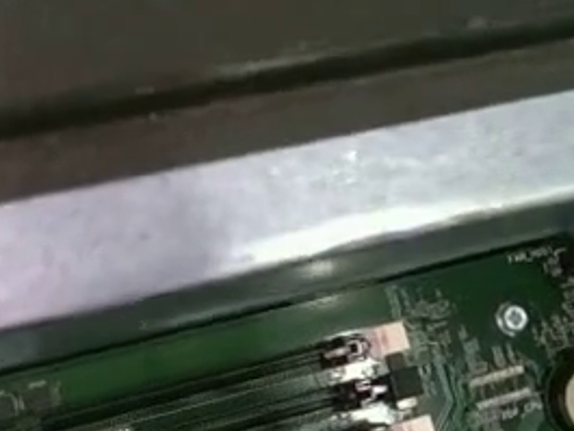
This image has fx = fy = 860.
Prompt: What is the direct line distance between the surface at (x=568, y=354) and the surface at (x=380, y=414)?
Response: Approximately 5.7 centimeters.

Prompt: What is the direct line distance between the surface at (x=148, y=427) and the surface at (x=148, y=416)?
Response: Approximately 0.2 centimeters.

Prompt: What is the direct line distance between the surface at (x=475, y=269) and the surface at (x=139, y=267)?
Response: Approximately 18.1 centimeters.

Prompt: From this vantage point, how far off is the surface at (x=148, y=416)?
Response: 18.5 centimeters, roughly.

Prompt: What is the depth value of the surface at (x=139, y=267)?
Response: 4.5 centimeters or so.

